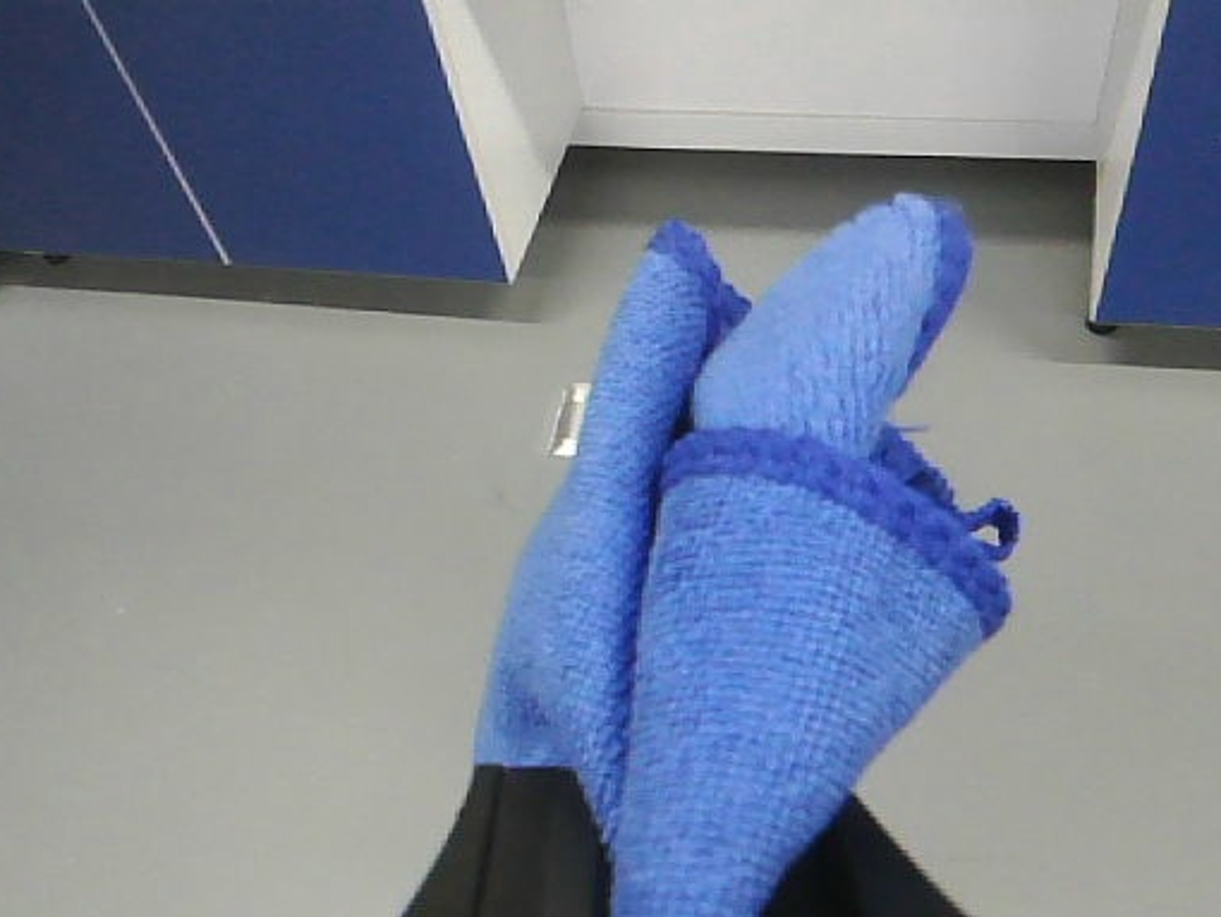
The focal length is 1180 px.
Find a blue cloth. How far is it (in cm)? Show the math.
Pixel: (824, 585)
Edges: (638, 648), (928, 698)
Apparent size = √((928 - 638)² + (698 - 648)²) = 294 px
Actual size ≈ 2.8 cm
Distance from the camera = focal length × actual size / apparent size = 1180 × 2.8 / 294 = 11.2 cm
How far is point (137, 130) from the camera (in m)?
1.409
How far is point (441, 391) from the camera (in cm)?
150.7
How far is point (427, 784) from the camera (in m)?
1.172
